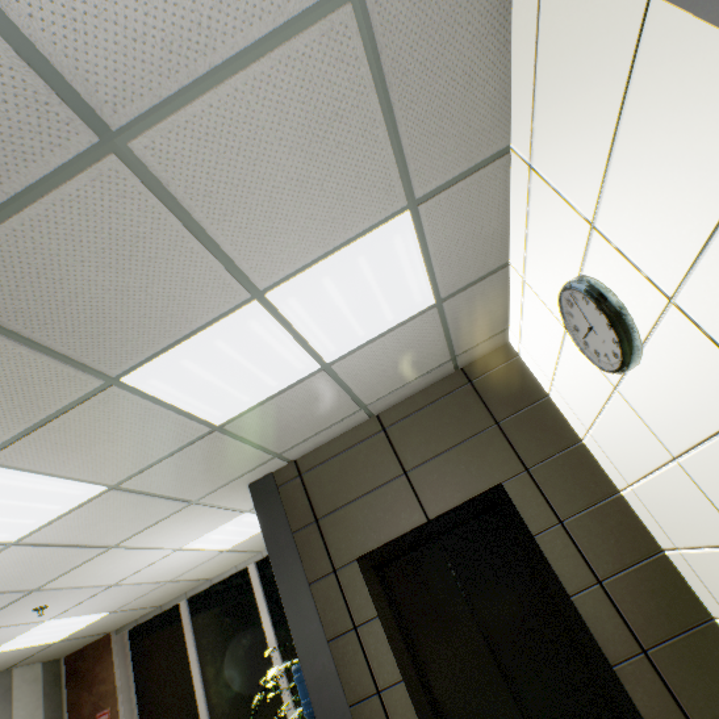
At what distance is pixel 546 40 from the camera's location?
1.65 metres

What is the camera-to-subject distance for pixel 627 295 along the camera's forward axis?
6.43 feet

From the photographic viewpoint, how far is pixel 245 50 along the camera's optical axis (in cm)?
153

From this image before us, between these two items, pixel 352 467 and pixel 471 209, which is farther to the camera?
pixel 352 467

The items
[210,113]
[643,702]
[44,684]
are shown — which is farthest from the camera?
[44,684]

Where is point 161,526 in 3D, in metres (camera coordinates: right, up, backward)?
(-2.09, -1.78, -4.44)

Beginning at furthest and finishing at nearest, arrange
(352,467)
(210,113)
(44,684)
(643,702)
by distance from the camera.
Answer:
1. (44,684)
2. (352,467)
3. (643,702)
4. (210,113)

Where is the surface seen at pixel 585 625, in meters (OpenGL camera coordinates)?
(1.74, -2.04, -3.08)

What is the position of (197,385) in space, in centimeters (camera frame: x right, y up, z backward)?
(-108, -18, -285)

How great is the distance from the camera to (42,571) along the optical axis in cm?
415

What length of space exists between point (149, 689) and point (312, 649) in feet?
16.9

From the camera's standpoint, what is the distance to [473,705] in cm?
320

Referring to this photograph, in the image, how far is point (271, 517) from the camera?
167 inches

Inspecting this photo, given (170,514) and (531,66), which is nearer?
(531,66)

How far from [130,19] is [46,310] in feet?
4.17

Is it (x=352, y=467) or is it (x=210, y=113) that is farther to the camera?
(x=352, y=467)

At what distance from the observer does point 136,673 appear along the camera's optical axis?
6891 millimetres

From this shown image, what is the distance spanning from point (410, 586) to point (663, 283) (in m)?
3.20

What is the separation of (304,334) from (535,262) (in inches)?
62.7

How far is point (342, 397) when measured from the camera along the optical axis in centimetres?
379

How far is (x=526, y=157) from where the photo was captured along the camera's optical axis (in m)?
2.21

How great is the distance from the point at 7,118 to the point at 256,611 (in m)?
7.21

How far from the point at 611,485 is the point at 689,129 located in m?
3.03
